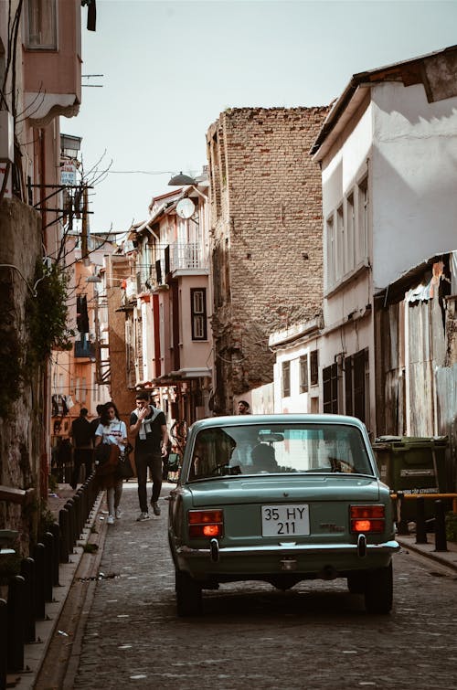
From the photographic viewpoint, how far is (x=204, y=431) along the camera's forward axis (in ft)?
38.4

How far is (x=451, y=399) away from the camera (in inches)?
782

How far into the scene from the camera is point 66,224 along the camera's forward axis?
33281mm

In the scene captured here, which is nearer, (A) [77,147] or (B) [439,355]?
(B) [439,355]

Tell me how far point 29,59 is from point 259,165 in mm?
28360

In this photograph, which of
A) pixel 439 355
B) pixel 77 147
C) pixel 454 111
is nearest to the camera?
pixel 439 355

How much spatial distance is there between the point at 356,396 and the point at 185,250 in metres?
31.7

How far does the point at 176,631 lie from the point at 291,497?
4.21ft

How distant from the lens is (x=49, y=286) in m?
14.7

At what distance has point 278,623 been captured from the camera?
1049 centimetres

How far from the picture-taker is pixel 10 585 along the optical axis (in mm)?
8398

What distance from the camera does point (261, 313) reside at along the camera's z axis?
4934 centimetres

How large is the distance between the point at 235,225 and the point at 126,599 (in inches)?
1464

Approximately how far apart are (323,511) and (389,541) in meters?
0.58

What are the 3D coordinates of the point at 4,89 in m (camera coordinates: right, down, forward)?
(-2.40, -2.74, 15.12)

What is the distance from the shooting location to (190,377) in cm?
5844

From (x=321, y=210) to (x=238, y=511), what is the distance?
39.5 meters

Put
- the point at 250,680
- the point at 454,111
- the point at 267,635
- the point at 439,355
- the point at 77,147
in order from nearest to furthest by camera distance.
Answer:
the point at 250,680
the point at 267,635
the point at 439,355
the point at 454,111
the point at 77,147

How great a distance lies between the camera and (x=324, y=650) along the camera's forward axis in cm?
912

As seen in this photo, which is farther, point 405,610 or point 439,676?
point 405,610

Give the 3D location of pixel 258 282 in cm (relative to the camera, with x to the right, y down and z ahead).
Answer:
(104, -217, 4931)

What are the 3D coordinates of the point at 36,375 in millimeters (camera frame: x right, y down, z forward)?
(-1944, 305, 14289)

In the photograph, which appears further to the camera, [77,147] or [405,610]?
[77,147]
